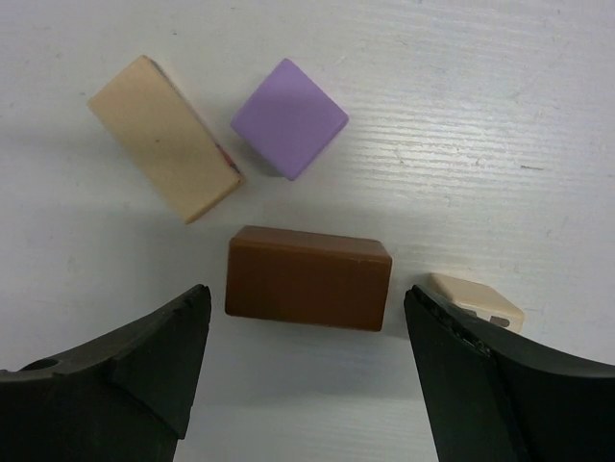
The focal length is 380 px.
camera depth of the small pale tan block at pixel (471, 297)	5.8 in
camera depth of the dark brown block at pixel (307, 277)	5.4 in
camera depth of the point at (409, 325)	5.6 in
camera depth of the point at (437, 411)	4.4 in
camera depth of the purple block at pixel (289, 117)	5.0 in
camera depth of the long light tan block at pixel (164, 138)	5.6 in
